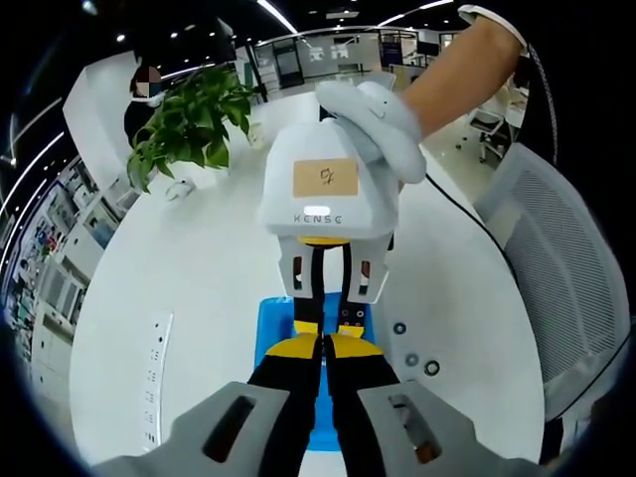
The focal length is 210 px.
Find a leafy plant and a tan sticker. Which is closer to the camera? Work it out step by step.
Leafy plant: pixel (186, 128), depth: about 35.5 cm
Tan sticker: pixel (319, 178), depth: about 7.8 cm
Comparison: 7.8 < 35.5
Closer to the camera: tan sticker
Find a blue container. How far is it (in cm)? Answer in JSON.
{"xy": [274, 328], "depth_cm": 23.3}
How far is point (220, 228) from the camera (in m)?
0.41
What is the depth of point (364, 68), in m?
3.99
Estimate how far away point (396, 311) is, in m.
0.24
